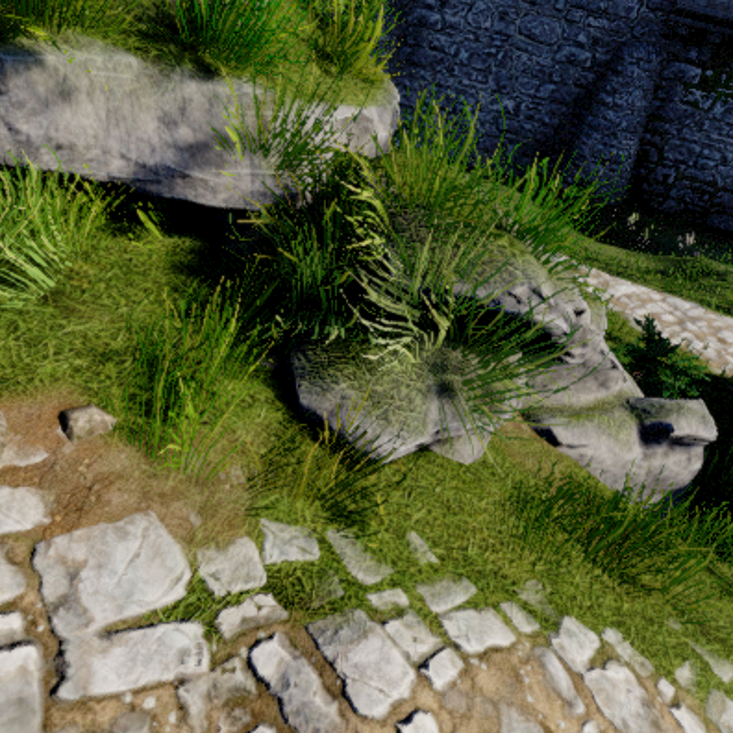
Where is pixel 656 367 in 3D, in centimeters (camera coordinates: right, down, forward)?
(411, -3, 844)

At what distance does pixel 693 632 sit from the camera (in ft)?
11.7

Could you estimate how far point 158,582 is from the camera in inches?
96.1

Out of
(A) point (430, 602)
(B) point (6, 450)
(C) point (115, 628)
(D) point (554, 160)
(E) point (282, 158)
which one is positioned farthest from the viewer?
(D) point (554, 160)

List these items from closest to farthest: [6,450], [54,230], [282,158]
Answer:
[6,450], [54,230], [282,158]

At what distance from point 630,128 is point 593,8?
3895 millimetres

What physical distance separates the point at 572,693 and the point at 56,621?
81.7 inches

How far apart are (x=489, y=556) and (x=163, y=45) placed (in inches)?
139

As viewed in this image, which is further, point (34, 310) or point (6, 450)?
point (34, 310)

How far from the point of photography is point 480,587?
3084 millimetres

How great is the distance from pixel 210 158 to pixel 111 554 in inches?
88.7

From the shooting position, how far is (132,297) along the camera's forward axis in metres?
3.35

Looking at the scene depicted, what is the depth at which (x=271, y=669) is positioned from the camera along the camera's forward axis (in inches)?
90.5

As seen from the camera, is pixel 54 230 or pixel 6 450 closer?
pixel 6 450

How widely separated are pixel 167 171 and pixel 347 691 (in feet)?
9.24

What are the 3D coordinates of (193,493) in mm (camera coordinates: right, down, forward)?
(-783, 552, 2795)

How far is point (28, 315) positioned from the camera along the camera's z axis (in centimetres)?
296

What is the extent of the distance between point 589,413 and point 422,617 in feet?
10.4

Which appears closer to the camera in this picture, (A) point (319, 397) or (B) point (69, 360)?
(B) point (69, 360)

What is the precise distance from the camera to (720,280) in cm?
1396

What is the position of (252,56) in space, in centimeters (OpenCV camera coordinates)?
(-75, -206, 368)

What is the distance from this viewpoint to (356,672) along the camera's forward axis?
2.30 metres

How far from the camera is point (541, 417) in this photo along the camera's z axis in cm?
508
